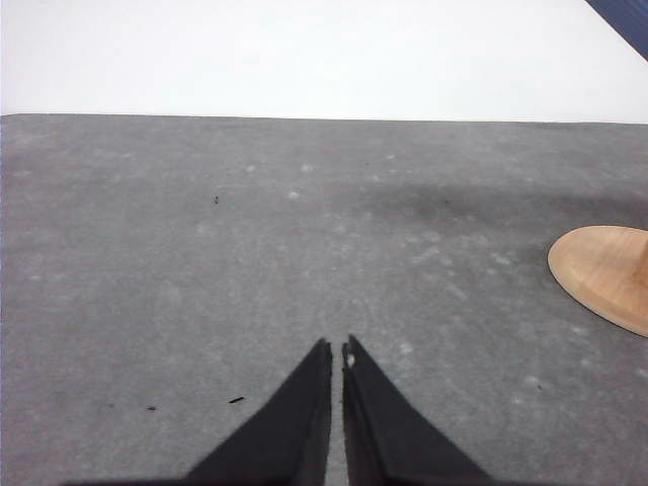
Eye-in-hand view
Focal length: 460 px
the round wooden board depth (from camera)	0.367 m
